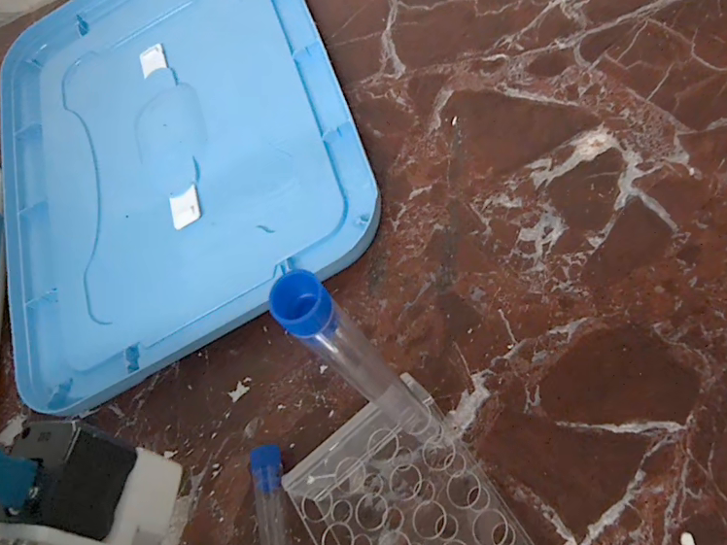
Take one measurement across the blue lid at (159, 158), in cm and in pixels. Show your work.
Real size ≈ 24.8 cm
Edge pixels: (8, 243), (330, 64)
Size in the image = √((330 - 8)² + (243 - 64)²) = 368 px
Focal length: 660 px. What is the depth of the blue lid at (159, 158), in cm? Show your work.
Depth = focal length × real size / size in the image = 660 × 24.8 / 368 = 44.5 cm
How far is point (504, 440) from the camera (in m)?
0.319
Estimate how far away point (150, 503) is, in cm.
22.5
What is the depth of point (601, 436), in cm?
30.7
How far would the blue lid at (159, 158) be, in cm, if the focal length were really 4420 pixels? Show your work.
Depth = focal length × real size / size in the image = 4420 × 24.8 / 368 = 297.9 cm
